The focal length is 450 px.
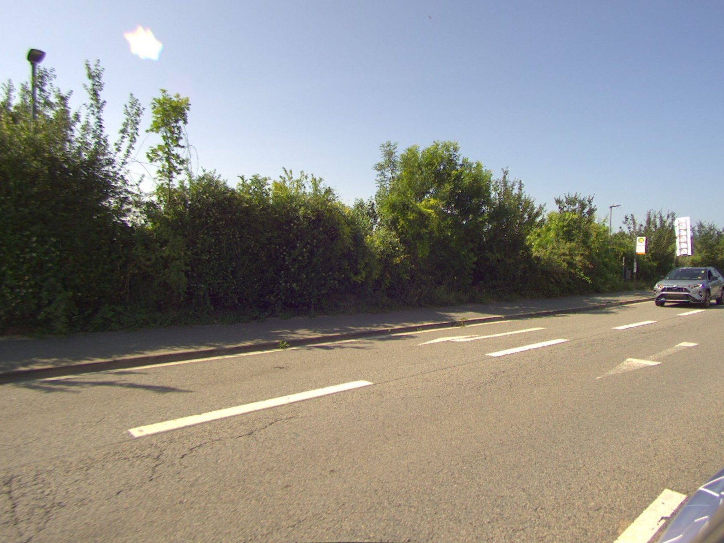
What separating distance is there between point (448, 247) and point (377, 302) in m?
4.55

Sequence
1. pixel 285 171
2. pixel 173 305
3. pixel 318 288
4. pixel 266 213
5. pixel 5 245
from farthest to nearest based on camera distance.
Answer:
pixel 285 171 > pixel 318 288 > pixel 266 213 > pixel 173 305 > pixel 5 245

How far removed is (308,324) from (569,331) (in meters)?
6.36

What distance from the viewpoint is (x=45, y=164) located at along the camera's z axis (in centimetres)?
823

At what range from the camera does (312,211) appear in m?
12.1

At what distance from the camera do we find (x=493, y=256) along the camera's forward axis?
60.9 feet

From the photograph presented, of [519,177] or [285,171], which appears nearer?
[285,171]

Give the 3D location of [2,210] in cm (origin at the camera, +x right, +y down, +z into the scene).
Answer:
(-643, -105, 789)

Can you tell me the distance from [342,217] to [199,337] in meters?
5.41

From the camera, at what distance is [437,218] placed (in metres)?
15.2

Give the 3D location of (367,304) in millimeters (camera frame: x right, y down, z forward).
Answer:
(148, 969, 13657)

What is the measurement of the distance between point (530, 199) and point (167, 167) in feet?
54.3

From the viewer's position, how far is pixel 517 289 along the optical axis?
20167 millimetres

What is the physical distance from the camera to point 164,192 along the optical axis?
10.2 meters

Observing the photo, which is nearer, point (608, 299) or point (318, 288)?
point (318, 288)

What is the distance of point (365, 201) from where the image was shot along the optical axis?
58.0ft

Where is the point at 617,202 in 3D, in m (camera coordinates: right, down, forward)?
(15.57, -4.05, 27.71)

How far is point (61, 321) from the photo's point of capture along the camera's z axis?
25.9ft

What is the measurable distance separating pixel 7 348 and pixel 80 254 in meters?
2.22

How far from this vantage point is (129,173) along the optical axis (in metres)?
9.02

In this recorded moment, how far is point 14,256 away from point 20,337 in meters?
1.41

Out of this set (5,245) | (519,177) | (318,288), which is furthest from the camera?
(519,177)

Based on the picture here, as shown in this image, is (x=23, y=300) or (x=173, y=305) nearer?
(x=23, y=300)
